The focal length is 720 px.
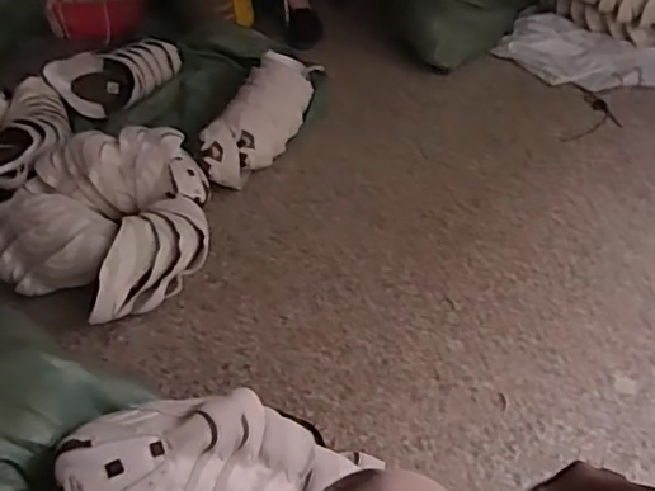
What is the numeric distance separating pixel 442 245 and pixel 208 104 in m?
0.694

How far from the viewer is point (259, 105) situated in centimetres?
144.8

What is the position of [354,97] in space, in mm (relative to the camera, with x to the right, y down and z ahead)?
(64, -351, 1694)

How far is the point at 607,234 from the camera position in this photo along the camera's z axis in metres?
1.284

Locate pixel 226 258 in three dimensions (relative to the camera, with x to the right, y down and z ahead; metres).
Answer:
(-0.182, 0.023, 1.290)

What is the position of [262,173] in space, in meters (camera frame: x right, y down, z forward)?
(-0.136, -0.150, 1.483)

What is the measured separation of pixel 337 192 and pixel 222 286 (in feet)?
1.038

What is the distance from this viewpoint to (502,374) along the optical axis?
1.077 m

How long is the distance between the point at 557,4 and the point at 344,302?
42.31 inches

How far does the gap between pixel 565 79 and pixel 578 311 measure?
736 mm

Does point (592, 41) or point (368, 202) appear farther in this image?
point (592, 41)

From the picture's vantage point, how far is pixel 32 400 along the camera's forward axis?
77.9cm

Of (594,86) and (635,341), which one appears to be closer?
(635,341)

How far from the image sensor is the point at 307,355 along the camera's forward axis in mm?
1123

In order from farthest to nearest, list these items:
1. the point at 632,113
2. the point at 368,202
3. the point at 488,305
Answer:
the point at 632,113 > the point at 368,202 > the point at 488,305

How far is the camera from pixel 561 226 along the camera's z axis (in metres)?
1.315

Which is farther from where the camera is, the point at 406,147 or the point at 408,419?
the point at 406,147

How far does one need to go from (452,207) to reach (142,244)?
581 mm

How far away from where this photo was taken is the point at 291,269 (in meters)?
1.257

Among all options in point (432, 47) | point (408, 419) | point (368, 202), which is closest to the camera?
point (408, 419)

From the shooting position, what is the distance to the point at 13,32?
182.6 centimetres

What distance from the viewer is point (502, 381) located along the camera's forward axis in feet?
3.506

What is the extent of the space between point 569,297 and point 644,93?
663mm
